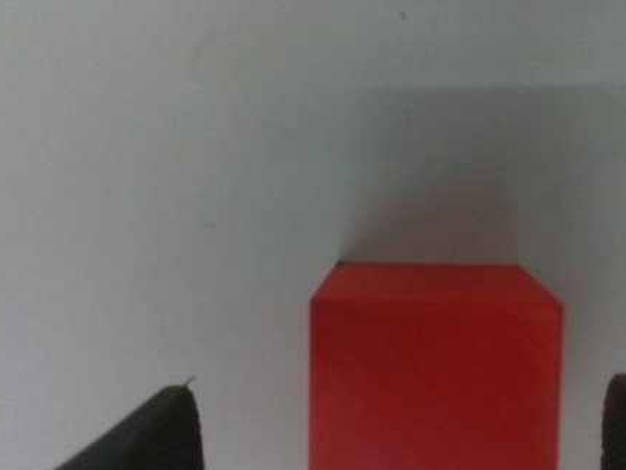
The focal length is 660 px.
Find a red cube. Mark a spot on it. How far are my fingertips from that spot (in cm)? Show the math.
Where the fingertips would meet: at (400, 433), depth: about 11.9 cm
Red cube: at (433, 393), depth: about 13.3 cm
Forward = object depth - fingertip depth = 13.3 - 11.9 = 1.4 cm
Right of the fingertips: about 0.7 cm
Down from the fingertips: about -0.5 cm
Straight-line distance = sqrt(forward^2 + right^2 + down^2) = sqrt(1.4^2 + 0.7^2 + (-0.5)^2) = 1.6 cm
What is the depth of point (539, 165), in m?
0.17
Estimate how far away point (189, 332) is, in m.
0.18
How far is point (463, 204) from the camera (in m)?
0.17
